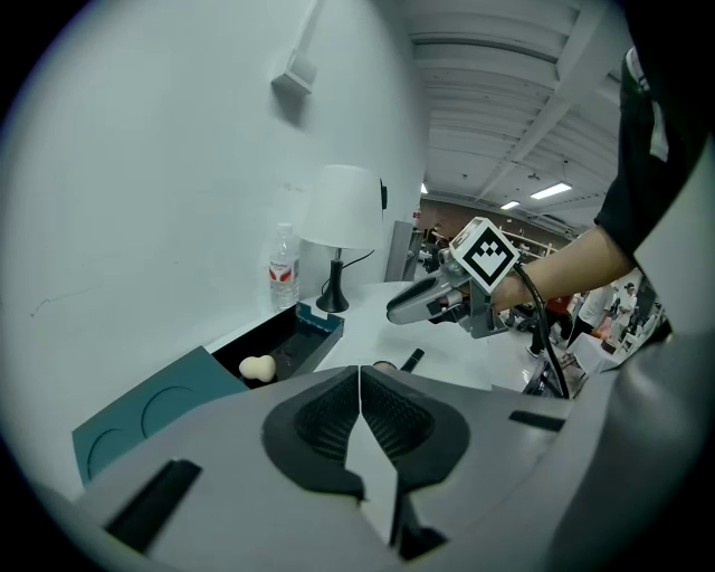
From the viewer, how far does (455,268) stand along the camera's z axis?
207mm

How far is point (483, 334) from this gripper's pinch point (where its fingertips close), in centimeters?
21.1

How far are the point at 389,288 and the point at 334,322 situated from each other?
37.3 cm

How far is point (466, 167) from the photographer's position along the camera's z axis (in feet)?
8.796

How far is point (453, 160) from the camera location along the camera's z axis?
8.564 feet

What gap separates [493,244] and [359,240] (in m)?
0.240

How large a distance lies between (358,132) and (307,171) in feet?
1.002

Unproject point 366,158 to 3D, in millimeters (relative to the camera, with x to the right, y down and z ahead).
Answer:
(44, -525, 585)

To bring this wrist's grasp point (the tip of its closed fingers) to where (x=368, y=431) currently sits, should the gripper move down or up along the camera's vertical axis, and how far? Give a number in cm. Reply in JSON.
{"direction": "down", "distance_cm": 14.9}

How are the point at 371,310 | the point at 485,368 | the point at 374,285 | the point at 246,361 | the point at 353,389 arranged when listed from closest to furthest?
the point at 353,389
the point at 246,361
the point at 485,368
the point at 371,310
the point at 374,285

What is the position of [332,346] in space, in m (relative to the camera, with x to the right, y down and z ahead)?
(-0.049, 0.124, 0.336)

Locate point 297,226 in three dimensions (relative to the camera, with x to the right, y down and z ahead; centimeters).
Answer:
(-15.3, -16.0, 41.4)

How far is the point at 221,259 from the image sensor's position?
27.0 centimetres

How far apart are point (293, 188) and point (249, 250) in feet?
0.602

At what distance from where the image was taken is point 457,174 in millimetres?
3158

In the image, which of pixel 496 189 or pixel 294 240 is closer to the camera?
pixel 294 240

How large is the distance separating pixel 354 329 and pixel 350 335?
0.098 feet

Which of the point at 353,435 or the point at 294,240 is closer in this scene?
the point at 353,435

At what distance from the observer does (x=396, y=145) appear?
0.793m

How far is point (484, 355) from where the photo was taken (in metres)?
0.353

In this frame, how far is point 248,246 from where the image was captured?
0.313 metres

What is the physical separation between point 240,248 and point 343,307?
1.001 ft

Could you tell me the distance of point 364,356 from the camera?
33.1 centimetres

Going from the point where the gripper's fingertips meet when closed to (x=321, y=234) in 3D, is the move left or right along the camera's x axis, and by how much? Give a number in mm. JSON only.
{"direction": "left", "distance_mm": 79}

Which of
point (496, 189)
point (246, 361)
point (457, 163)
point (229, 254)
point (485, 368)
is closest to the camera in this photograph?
point (246, 361)

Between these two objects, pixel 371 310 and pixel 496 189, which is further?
pixel 496 189

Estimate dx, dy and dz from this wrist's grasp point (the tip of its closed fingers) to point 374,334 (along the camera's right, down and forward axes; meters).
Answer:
(0.038, 0.063, 0.293)
